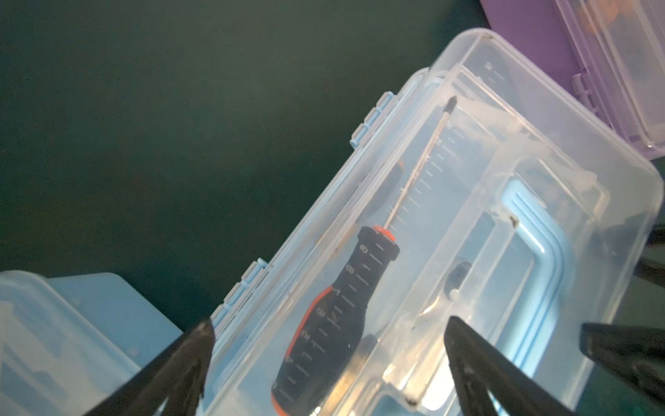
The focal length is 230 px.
range to the point at (299, 206): 9 inches.
camera range to the point at (98, 386): 5 inches.
the point at (67, 83) observed depth: 8 inches.
the point at (67, 214) range from camera: 8 inches.
line length the point at (122, 188) to the point at (67, 214): 2 inches.
the point at (98, 386) to the point at (301, 221) straight line: 6 inches.
real distance the point at (225, 227) to the point at (299, 206): 3 inches.
depth to the point at (225, 227): 8 inches.
